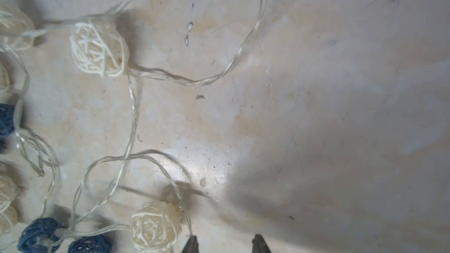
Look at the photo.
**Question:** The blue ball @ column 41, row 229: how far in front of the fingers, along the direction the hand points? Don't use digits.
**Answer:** four centimetres

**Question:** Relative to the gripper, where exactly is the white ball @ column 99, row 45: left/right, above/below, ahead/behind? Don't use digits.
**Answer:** six centimetres to the left, eight centimetres up, four centimetres forward

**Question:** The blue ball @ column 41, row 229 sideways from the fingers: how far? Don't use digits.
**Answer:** fifteen centimetres to the left

